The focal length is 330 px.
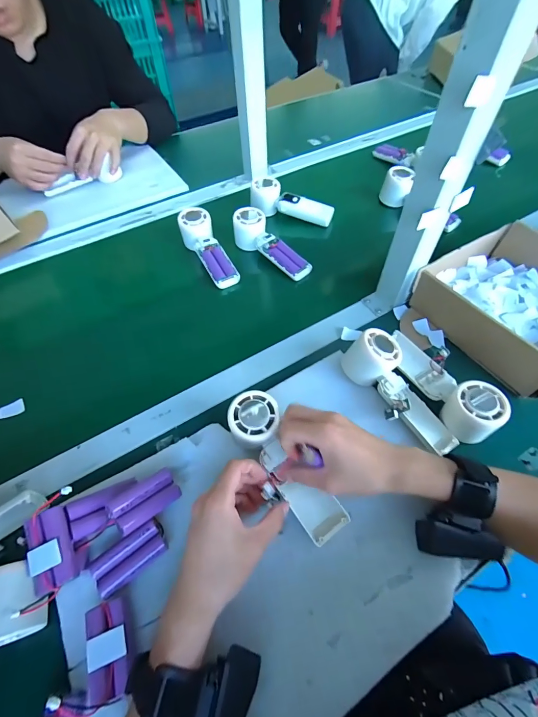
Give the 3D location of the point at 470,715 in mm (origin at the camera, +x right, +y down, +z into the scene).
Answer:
(148, 264, 241)

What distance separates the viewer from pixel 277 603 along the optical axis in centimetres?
30.0

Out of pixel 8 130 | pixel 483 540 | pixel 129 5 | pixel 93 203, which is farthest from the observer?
pixel 129 5

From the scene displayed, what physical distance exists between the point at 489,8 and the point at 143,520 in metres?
0.529

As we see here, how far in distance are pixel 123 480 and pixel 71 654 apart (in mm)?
146

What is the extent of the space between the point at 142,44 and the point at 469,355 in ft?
4.820

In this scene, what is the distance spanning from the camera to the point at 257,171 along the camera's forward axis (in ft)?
2.306

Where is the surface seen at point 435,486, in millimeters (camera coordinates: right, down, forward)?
(151, 117, 297)

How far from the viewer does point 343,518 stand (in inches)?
12.78

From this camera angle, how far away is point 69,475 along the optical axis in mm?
379

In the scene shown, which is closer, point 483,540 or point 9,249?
point 483,540

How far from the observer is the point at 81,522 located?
316 millimetres

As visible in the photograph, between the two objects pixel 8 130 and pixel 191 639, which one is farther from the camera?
pixel 8 130

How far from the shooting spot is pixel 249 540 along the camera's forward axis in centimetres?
28.7

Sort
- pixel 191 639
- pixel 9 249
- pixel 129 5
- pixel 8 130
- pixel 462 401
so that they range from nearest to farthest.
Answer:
pixel 191 639, pixel 462 401, pixel 9 249, pixel 8 130, pixel 129 5

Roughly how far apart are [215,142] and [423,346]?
0.842 m

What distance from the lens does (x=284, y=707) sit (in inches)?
10.35

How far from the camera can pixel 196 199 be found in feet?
2.276

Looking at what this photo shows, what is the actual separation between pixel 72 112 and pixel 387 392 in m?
1.152

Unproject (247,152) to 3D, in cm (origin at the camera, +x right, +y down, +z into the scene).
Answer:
(-4.4, -43.2, 68.4)

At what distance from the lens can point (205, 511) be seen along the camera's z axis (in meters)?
0.286

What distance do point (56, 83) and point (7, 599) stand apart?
117.0 cm
